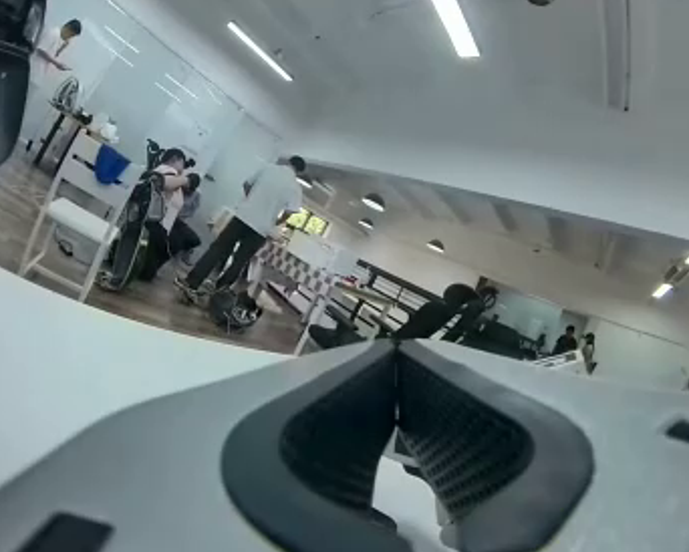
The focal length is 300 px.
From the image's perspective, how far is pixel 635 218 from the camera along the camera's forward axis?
1.817 metres

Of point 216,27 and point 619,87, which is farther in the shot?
point 216,27

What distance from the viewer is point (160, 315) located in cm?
208.8

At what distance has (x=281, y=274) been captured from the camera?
9.306 feet

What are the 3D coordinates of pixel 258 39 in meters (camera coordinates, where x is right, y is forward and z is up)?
(-1.623, 4.111, 3.866)

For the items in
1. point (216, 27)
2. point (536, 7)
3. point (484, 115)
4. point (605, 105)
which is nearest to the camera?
point (536, 7)

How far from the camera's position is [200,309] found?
8.471 ft

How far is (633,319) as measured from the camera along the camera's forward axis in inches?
170.91

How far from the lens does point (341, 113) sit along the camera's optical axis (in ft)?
15.096

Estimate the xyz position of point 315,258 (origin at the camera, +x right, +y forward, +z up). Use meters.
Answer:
(-0.235, 2.467, 0.133)

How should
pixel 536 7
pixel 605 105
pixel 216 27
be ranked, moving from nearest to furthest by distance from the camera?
pixel 536 7, pixel 605 105, pixel 216 27

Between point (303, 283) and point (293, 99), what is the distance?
435.3cm

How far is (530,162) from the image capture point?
2.492 m

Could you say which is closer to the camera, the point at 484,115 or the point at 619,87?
the point at 619,87

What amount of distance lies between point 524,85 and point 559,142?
91.7cm

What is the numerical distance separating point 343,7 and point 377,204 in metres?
3.445

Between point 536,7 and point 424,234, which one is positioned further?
point 424,234

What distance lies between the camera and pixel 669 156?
1585 mm

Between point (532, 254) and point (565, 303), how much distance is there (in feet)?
3.487

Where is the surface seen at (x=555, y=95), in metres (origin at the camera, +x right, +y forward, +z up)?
(2.224, 2.333, 1.831)

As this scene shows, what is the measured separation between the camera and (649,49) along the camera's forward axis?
1215mm

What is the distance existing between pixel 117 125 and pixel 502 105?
5.297m

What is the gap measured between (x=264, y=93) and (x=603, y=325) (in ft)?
25.670
